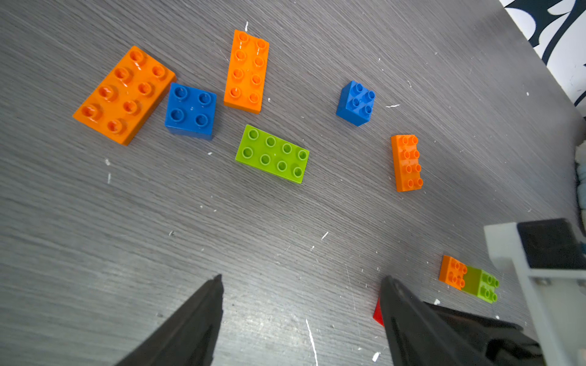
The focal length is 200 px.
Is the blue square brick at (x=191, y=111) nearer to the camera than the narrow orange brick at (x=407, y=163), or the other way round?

blue square brick

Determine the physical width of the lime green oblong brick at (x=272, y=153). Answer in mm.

31

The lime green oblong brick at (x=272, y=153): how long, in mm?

63

